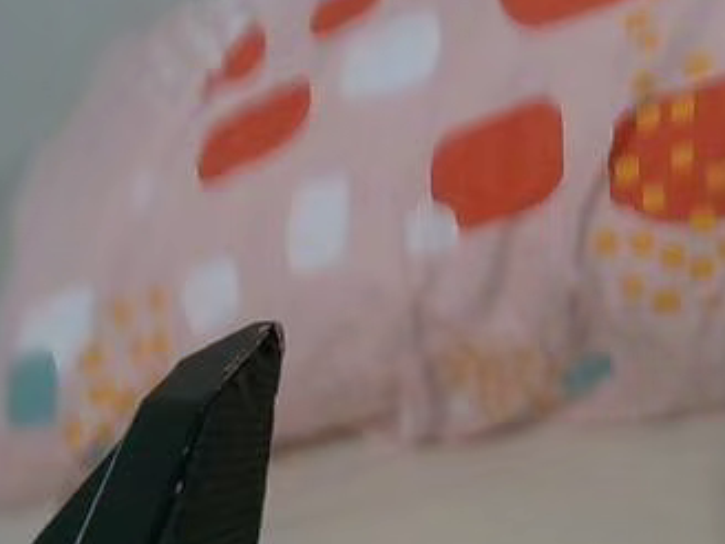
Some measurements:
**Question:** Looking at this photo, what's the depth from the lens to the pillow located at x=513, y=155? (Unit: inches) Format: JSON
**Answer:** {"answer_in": 13.9}

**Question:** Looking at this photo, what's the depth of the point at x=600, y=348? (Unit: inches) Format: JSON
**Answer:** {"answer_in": 14.1}

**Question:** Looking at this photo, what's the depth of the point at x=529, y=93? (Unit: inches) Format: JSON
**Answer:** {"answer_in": 14.1}

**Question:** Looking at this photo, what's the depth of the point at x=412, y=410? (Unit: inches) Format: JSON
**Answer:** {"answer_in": 16.8}

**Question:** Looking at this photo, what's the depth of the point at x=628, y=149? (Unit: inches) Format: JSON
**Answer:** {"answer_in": 12.9}

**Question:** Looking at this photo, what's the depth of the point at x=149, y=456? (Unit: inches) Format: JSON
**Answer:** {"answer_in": 3.2}

